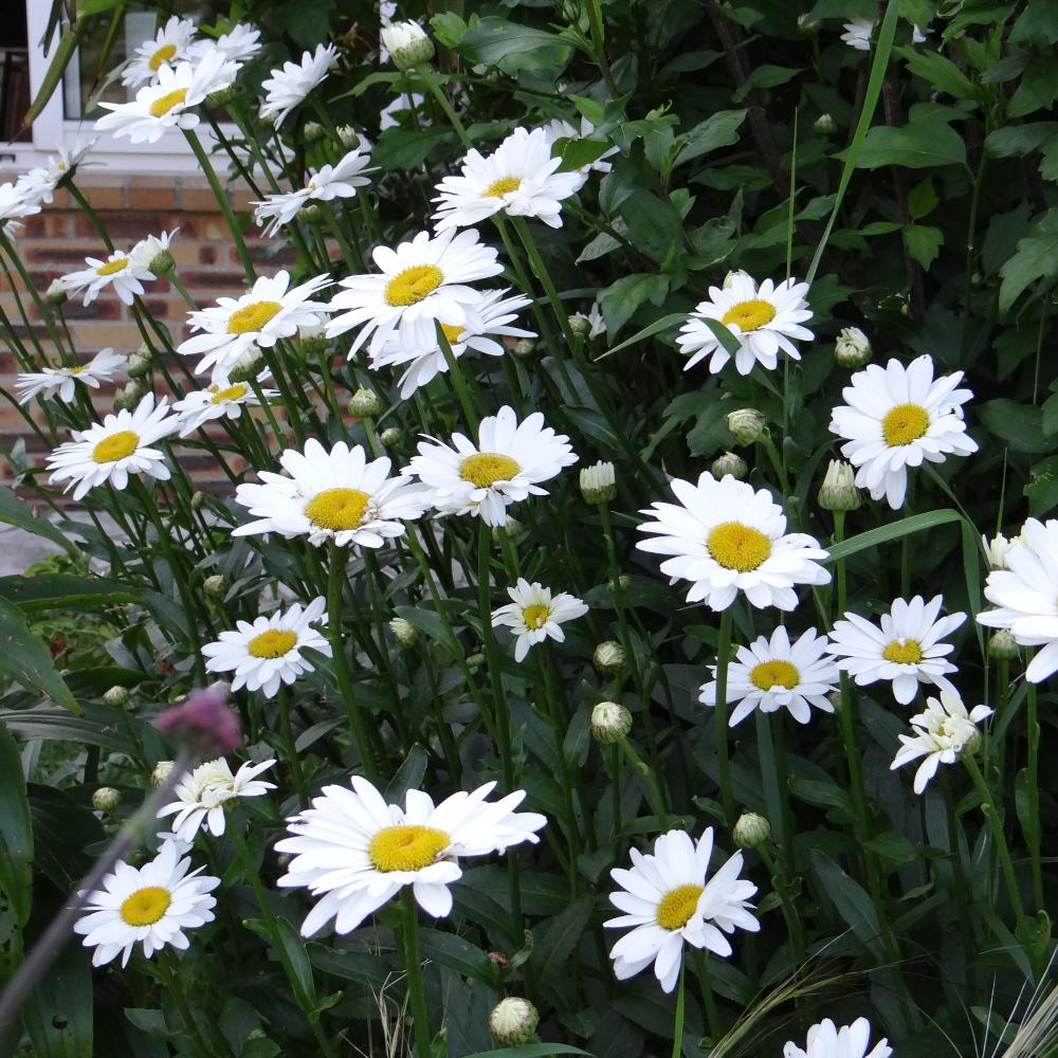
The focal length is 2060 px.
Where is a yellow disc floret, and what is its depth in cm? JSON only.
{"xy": [406, 847], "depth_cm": 75.2}
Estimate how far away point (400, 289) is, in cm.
97.8
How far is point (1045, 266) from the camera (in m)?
0.99
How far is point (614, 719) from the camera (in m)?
0.89
